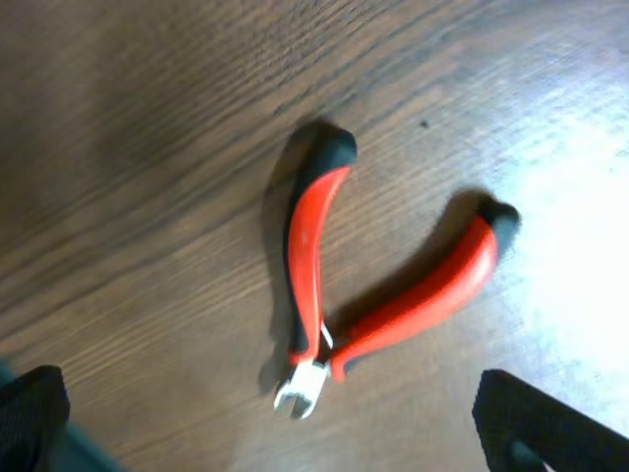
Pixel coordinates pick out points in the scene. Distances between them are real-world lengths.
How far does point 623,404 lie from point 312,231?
150 millimetres

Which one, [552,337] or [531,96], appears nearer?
[531,96]

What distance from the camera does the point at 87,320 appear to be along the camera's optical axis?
15.5 cm

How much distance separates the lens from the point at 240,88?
12.5 cm

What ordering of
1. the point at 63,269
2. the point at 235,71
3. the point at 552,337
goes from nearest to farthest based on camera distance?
the point at 235,71 → the point at 63,269 → the point at 552,337

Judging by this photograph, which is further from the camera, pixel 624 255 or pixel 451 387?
pixel 451 387

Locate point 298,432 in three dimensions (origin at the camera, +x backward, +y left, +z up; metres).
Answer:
(-0.184, 0.007, -0.085)

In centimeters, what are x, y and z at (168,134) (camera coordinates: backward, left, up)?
(-12.9, 4.6, 3.2)

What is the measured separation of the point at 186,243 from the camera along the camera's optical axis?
0.145 metres

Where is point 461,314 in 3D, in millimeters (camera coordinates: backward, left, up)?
(-162, -54, -29)

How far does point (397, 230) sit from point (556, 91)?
0.061m

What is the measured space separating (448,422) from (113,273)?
0.488ft

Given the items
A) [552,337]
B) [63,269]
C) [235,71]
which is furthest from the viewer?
[552,337]

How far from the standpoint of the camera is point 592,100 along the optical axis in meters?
0.133

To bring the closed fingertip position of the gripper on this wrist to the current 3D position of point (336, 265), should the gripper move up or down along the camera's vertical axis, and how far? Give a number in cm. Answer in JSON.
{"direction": "up", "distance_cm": 2.4}

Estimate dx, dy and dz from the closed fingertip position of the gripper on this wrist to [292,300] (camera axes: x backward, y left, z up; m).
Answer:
(-0.057, -0.002, 0.011)

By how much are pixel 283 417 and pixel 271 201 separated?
0.318ft

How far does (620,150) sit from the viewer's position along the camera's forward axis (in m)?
0.140

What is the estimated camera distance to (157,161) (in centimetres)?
13.3

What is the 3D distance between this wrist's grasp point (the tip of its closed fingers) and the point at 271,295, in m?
0.062

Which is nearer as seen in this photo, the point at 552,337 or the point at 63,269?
the point at 63,269

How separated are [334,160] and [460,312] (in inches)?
3.00

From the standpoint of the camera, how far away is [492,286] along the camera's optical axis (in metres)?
0.158

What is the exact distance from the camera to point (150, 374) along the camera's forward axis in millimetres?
167

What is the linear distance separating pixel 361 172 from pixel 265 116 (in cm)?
3.5

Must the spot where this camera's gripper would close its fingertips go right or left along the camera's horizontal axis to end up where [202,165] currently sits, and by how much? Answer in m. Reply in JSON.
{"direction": "left", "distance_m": 0.026}

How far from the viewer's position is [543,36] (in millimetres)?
125
